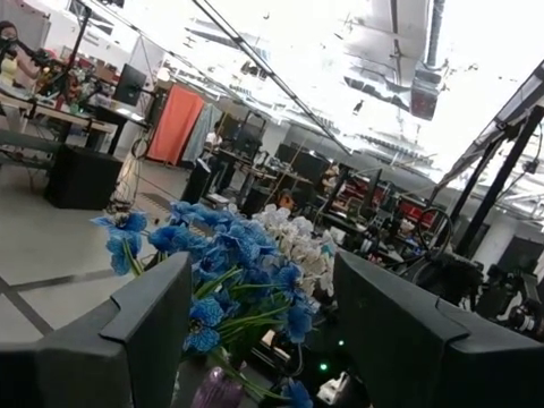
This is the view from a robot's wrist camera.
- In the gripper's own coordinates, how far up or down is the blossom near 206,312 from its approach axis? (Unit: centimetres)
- It's 6.9 centimetres down.
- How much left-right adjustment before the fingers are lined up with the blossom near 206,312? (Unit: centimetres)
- 2.5 centimetres to the left, more or less.
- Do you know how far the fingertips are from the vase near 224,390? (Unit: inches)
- Estimated at 17.6 inches.
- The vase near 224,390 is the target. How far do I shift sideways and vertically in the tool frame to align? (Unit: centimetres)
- It's 2.3 centimetres to the left and 34.6 centimetres down in the gripper's frame.
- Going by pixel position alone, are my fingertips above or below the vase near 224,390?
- The fingertips appear above the vase near 224,390 in the image.
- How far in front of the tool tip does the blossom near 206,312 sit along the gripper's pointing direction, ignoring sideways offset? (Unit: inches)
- 2.9 inches in the pointing direction.
